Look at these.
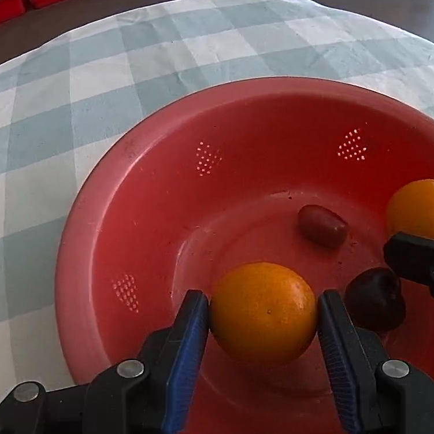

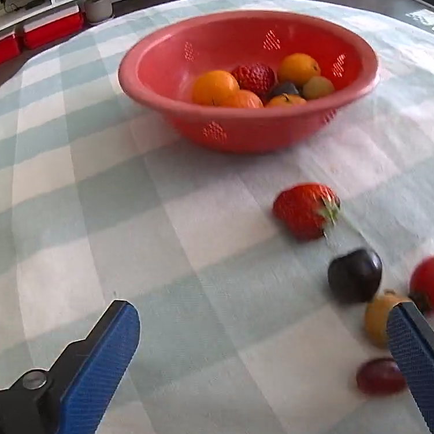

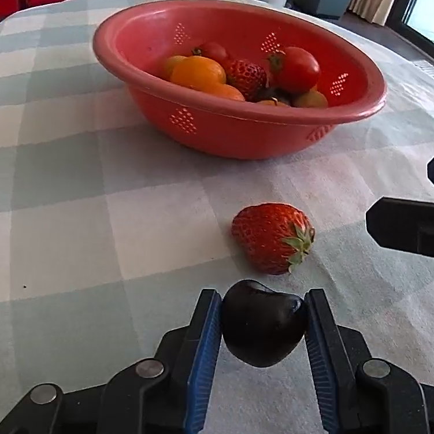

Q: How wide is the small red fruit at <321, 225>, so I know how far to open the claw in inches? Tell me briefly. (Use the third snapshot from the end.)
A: 0.7 inches, roughly.
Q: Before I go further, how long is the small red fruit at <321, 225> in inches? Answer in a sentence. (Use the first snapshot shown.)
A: I'd say 1.1 inches.
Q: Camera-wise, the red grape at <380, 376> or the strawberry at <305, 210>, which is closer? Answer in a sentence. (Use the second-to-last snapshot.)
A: The red grape is closer.
